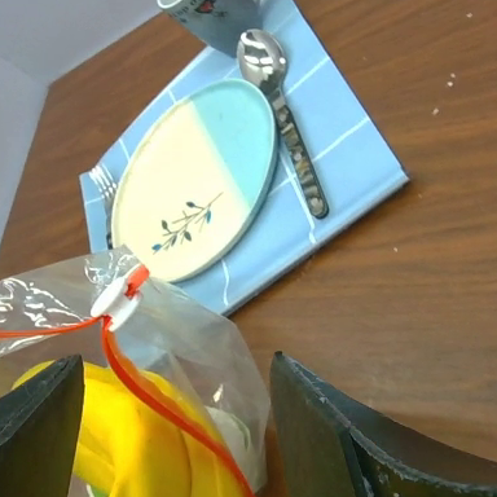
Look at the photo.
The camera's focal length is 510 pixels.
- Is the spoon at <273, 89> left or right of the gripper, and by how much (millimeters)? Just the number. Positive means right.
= 82
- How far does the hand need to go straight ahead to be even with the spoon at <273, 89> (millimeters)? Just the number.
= 342
